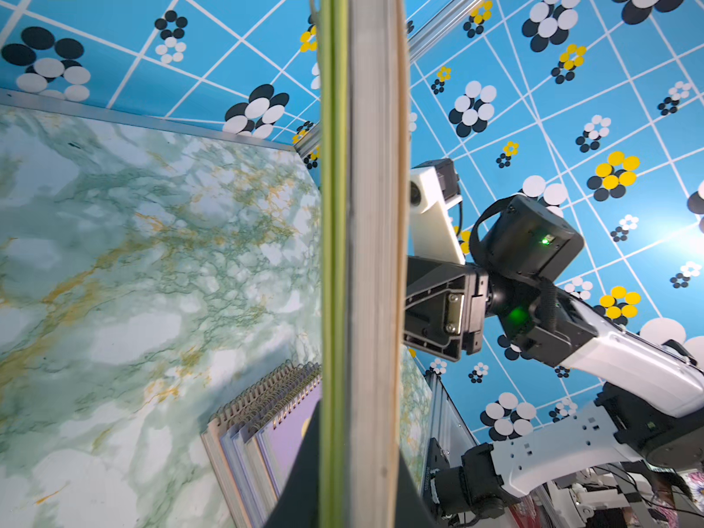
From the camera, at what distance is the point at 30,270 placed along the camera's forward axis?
238 millimetres

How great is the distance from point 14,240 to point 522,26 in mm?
910

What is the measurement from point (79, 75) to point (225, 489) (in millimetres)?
455

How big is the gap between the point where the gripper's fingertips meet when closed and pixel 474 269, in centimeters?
17.4

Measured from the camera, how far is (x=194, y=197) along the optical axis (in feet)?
1.386

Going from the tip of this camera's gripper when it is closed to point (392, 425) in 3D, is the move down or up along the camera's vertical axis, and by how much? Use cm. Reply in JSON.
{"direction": "up", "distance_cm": 1.9}

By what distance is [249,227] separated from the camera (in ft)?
1.635

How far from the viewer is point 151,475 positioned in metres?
0.252

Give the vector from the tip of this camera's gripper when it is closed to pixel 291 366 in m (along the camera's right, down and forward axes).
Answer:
(-0.083, 0.089, 0.325)

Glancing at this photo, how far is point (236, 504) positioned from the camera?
28.8 cm

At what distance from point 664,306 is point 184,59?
1.020 metres

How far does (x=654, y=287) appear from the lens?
2.190ft

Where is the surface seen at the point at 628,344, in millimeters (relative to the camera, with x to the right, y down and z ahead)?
(289, 79, 323)

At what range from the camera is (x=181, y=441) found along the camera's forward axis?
0.920ft

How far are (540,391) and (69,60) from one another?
1098mm

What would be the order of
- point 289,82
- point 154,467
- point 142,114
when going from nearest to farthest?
1. point 154,467
2. point 142,114
3. point 289,82

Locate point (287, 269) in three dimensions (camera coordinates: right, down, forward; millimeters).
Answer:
(-118, 7, 536)

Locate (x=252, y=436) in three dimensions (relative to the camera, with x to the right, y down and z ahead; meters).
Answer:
(-0.096, 0.156, 0.292)

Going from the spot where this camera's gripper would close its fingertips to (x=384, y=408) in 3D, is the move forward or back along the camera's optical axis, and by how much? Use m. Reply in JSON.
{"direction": "back", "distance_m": 0.046}

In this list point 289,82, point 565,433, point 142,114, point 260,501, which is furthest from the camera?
point 289,82

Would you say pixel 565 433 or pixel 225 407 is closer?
pixel 225 407

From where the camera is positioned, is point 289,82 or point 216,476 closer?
point 216,476

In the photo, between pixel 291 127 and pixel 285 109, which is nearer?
pixel 285 109

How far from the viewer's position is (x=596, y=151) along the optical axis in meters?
0.651

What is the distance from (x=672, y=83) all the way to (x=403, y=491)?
35.23 inches

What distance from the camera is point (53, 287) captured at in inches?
9.69

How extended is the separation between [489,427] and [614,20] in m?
0.962
